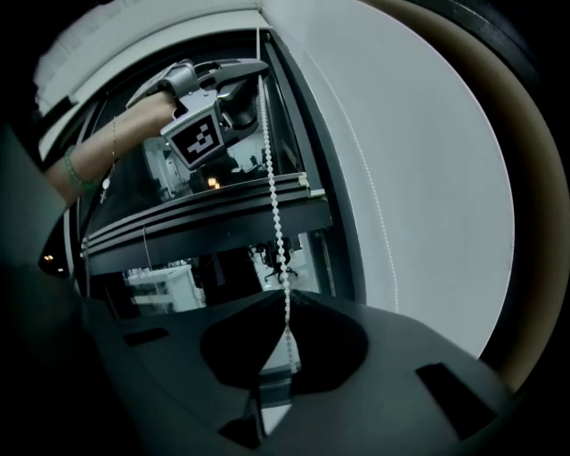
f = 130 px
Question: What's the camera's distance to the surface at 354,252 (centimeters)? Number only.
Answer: 25.8

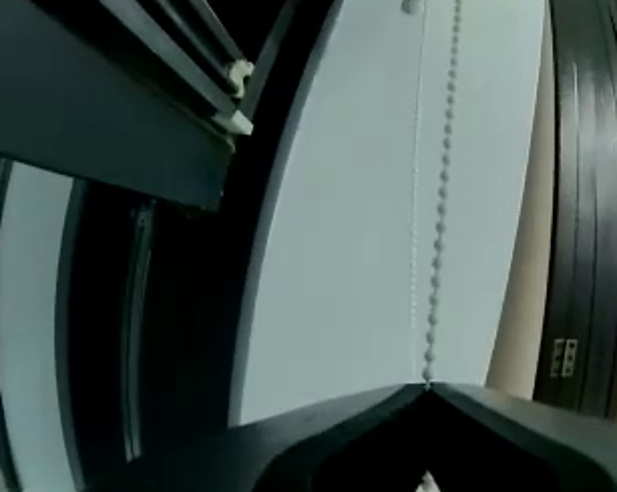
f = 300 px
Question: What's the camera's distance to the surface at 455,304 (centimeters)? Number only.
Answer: 26.6

